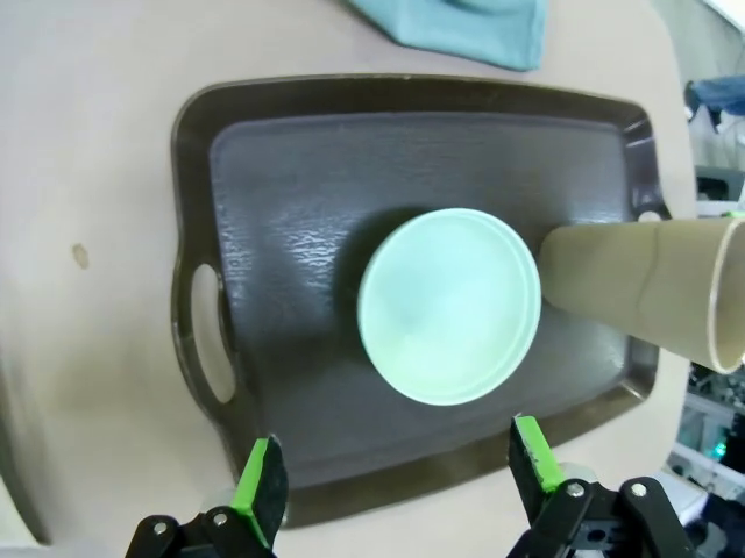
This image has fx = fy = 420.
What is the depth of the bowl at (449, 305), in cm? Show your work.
Actual size ≈ 12.3 cm
Edge pixels: (448, 208), (448, 406)
Size in the image = 406 - 208 = 198 px
Depth = focal length · actual size / size in the image = 420 · 12.3 / 198 = 26.1 cm
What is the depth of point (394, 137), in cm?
26.6
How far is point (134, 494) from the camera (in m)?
0.23
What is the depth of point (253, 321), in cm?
25.0
